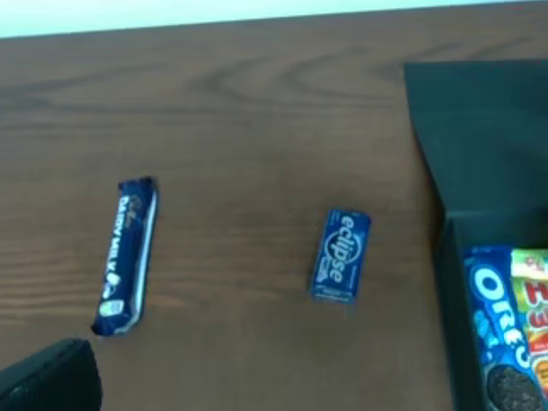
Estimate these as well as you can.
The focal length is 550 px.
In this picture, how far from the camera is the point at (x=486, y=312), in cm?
40.4 centimeters.
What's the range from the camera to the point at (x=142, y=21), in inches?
27.2 inches.
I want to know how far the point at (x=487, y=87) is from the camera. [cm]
57.1 centimeters.
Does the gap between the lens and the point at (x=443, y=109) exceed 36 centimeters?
Yes.
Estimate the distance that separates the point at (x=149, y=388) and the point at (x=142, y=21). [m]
0.446 meters.
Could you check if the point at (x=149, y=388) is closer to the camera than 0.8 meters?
Yes.
